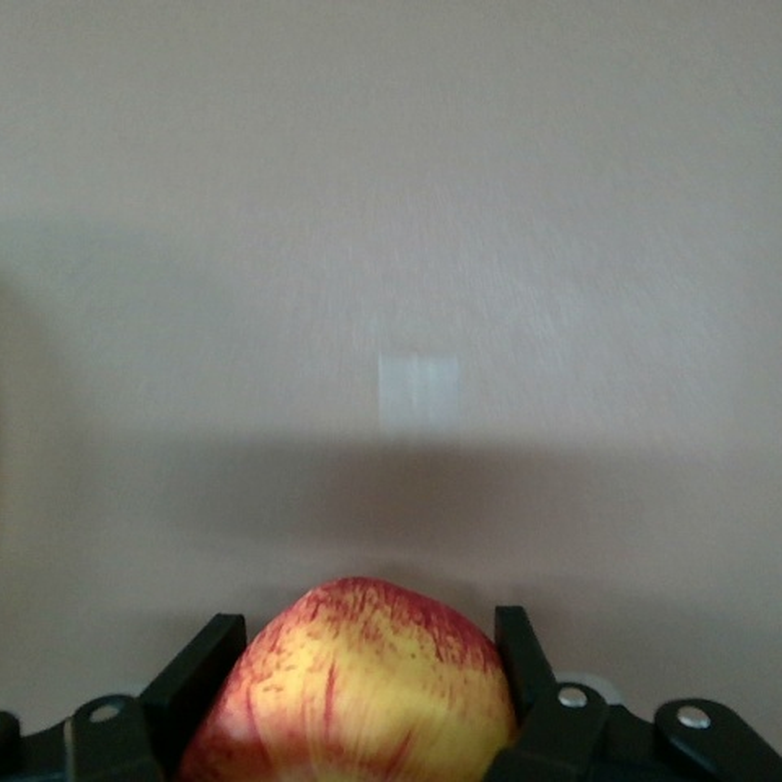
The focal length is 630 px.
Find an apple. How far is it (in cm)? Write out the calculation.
Pixel: (369, 683)
Endpoints: (228, 679), (504, 679)
Apparent size = 504 - 228 = 276 px
Physical size ≈ 5.5 cm
Distance from the camera = focal length · physical size / apparent size = 630 · 5.5 / 276 = 12.6 cm
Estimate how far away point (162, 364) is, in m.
0.193
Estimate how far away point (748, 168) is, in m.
0.180
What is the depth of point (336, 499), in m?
0.191
